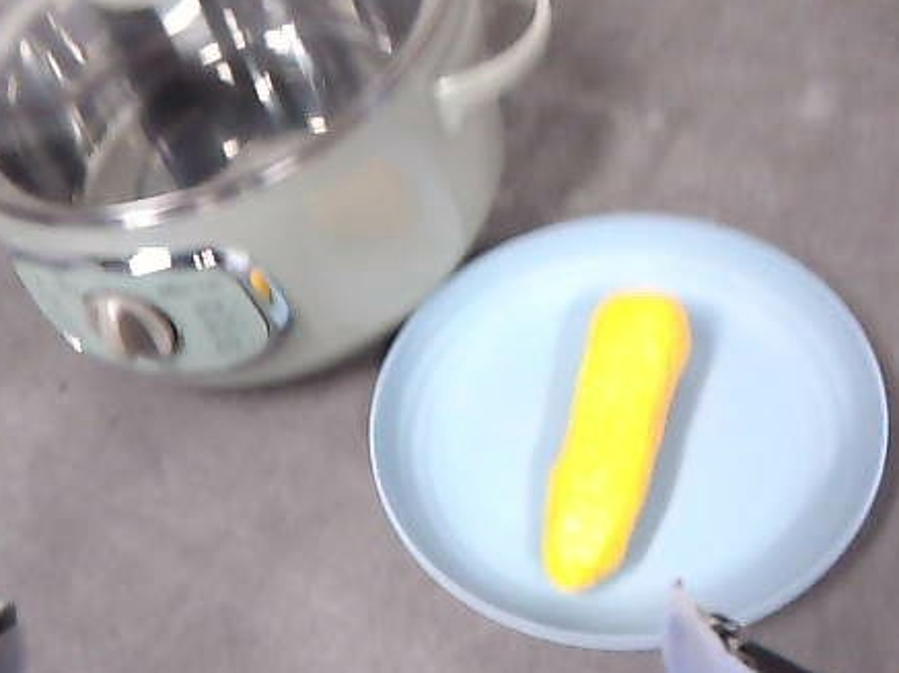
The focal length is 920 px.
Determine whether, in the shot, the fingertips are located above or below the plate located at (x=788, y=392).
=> below
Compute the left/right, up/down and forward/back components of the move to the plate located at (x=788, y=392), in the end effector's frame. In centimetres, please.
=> right 17.7 centimetres / down 4.2 centimetres / forward 24.4 centimetres
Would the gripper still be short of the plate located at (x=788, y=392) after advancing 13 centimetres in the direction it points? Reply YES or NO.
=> YES
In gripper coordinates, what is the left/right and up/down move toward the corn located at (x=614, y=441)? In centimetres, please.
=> right 10.1 centimetres / down 5.3 centimetres
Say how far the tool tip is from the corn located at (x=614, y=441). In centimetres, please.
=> 24.4 centimetres
